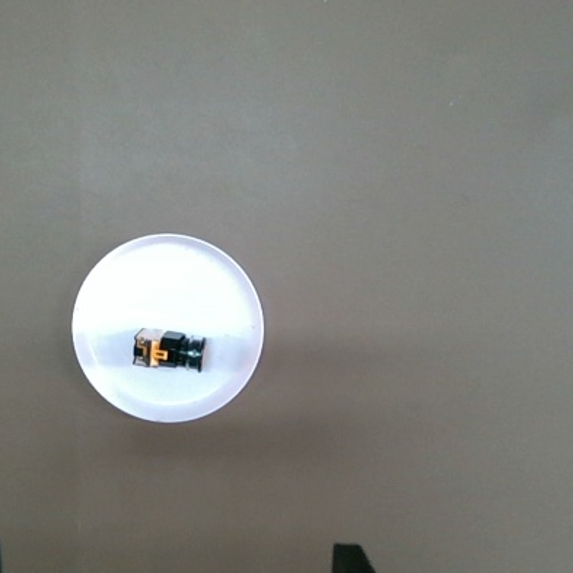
Query: Please work out how wide the orange switch at <166, 350> is. Give it in cm. A rough figure will do. Spell it out.
Result: Three centimetres.
Query: Estimate the distance between the camera and the orange switch at <166, 350>. Give it in cm. A rough figure will do. Spell it out.
Result: Fifty-three centimetres.
Query: Please tell me the depth of the small white plate at <177, 285> as seen from the camera. Give it in cm. A rough figure will do. Spell it out.
Result: Fifty-six centimetres.
